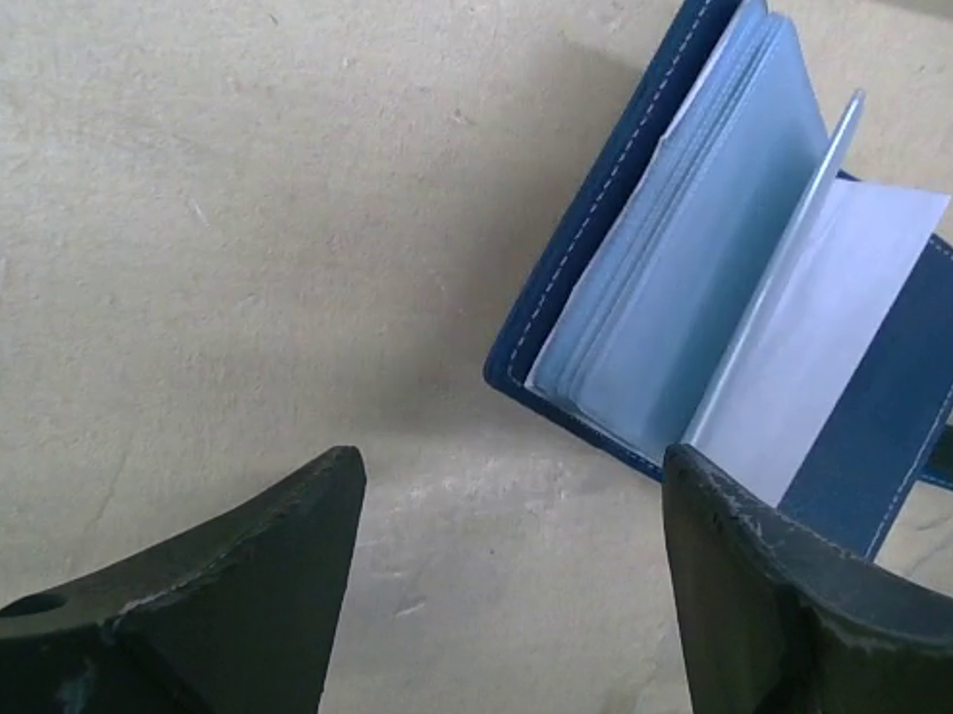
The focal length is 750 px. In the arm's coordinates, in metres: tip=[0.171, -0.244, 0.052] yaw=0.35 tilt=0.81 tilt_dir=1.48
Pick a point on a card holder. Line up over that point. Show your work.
Card holder: pixel (857, 473)
Spot straight below the gripper: (449, 421)
Gap right in the picture ~ 0.112 m
Gap up in the picture ~ -0.022 m
Picture right, in the arm's axes = (cos(yaw), sin(yaw)) = (cos(0.35), sin(0.35)) = (0.939, 0.343)
Picture up, in the arm's axes = (-sin(yaw), cos(yaw)) = (-0.343, 0.939)
Move = gap right * picture right + gap up * picture up = 0.112 * (0.939, 0.343) + (-0.022) * (-0.343, 0.939) = (0.113, 0.018) m
Target = tip + move = (0.171, -0.244) + (0.113, 0.018) = (0.284, -0.226) m
Length of the move = sqrt(0.113**2 + 0.018**2) = 0.114 m
Lined up before moving (within 0.02 m)? 0.114 >= 0.02, so no
